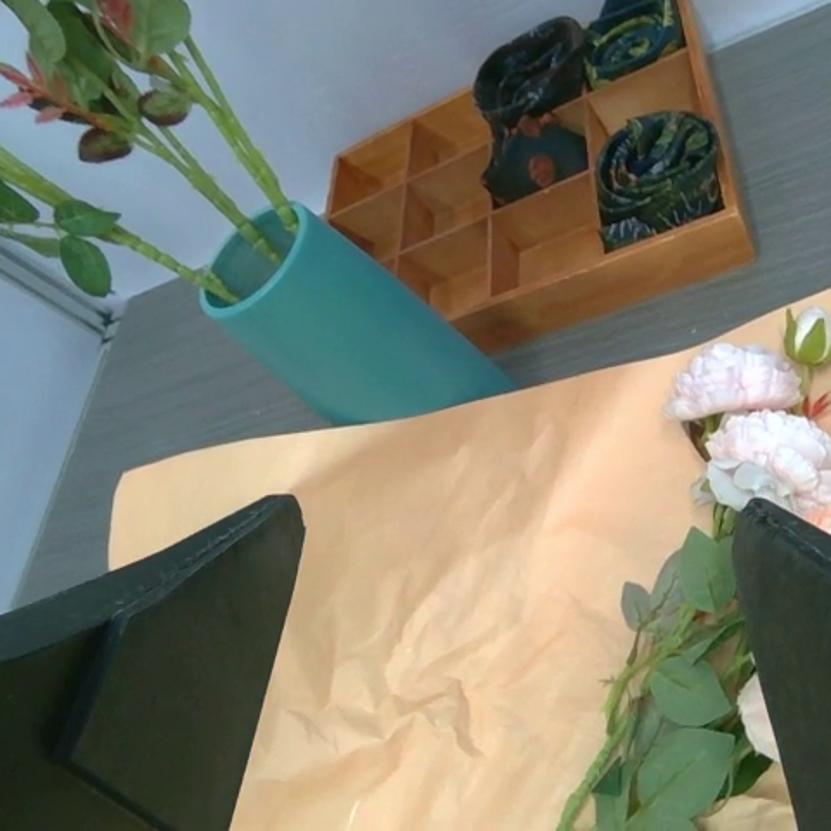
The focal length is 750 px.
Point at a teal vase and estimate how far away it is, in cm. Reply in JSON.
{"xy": [328, 319], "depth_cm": 36.0}
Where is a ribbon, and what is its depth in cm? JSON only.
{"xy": [660, 194], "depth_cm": 45.8}
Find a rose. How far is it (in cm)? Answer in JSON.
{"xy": [741, 380], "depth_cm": 39.0}
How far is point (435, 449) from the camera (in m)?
0.427
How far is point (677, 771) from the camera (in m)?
0.342
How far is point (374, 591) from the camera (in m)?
0.434
